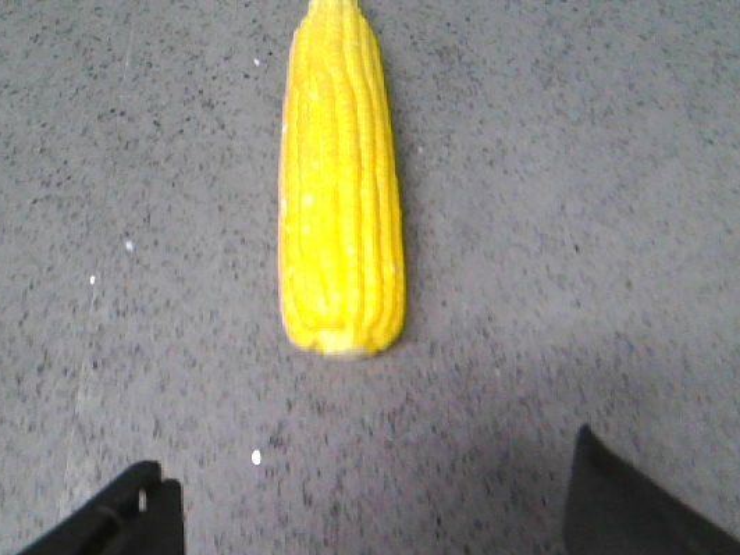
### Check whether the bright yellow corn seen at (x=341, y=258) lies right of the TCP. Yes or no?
No.

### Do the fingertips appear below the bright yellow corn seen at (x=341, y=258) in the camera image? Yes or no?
Yes.

